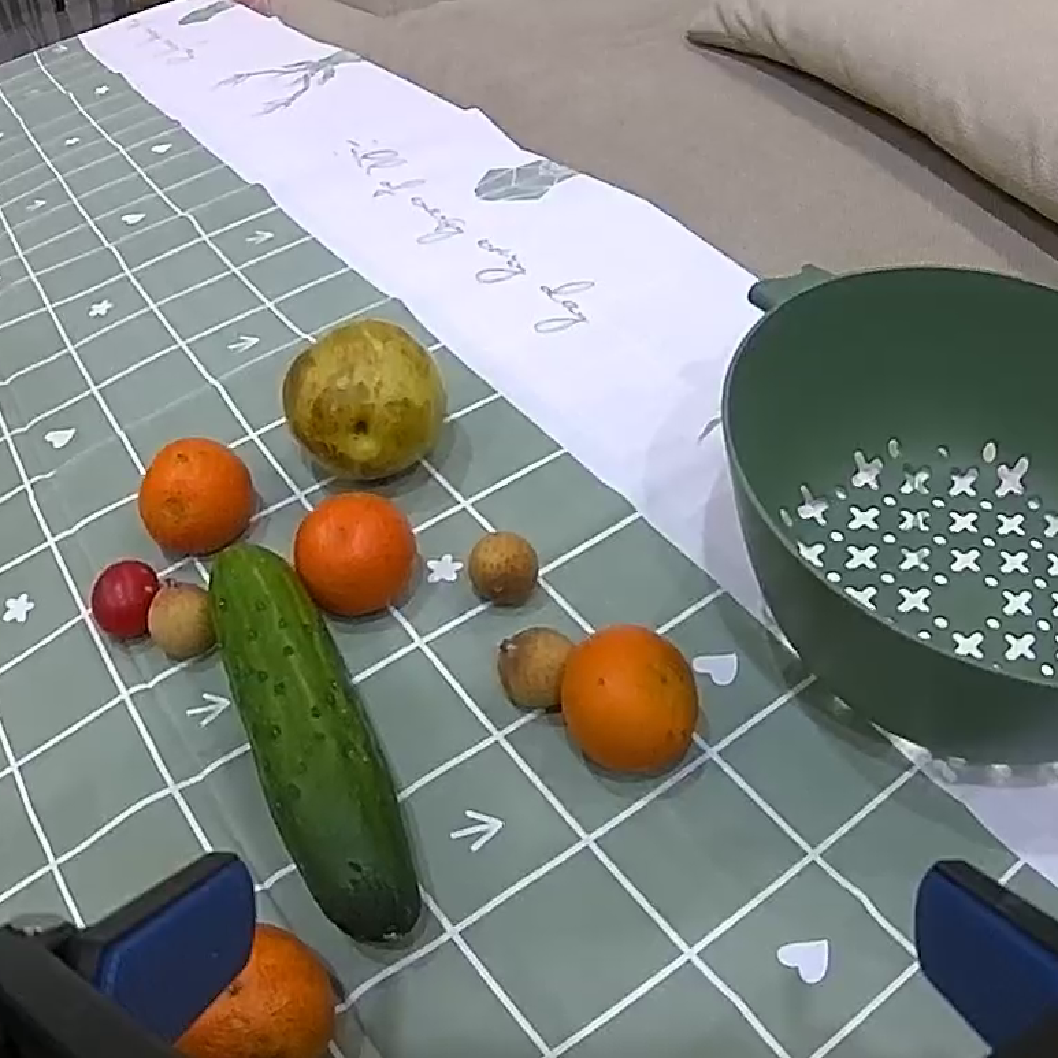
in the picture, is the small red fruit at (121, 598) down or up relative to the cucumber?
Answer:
up
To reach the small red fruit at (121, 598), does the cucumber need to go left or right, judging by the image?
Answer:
left
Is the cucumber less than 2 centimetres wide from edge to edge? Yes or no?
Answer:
no
